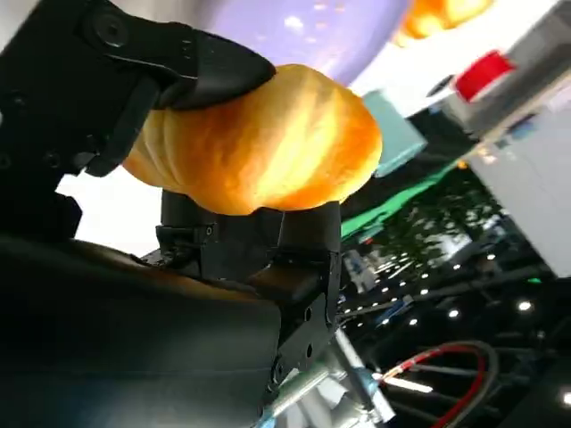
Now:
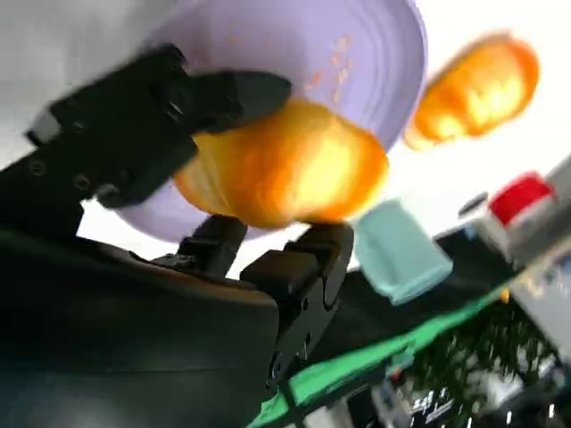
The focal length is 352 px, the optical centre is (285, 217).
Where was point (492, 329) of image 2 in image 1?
[448, 197]
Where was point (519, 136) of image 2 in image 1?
[486, 20]
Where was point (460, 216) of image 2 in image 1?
[429, 97]
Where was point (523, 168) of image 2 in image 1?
[486, 49]
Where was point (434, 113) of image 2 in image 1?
[419, 15]
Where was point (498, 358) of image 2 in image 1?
[451, 221]
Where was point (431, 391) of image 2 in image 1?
[393, 256]
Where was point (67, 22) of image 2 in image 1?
out of view
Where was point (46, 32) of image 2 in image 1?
out of view
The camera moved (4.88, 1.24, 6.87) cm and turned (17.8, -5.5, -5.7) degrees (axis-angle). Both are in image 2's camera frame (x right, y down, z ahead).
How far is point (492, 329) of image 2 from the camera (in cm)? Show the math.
Same point in image 1: (448, 197)
Lens distortion: small
Without the rotation = (448, 197) rotated by (-17.8, 5.5, 5.7) degrees = (494, 330)
Parallax in x = 494 - 492 = 2 px, too small to triangulate
Depth by eye ≈ 345.4 cm
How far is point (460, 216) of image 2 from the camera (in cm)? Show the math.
Same point in image 1: (429, 97)
Lens distortion: small
Without the rotation = (429, 97) rotated by (-17.8, 5.5, 5.7) degrees = (468, 224)
Parallax in x = 468 - 460 = 8 px, too small to triangulate
Depth by eye ≈ 58.1 cm
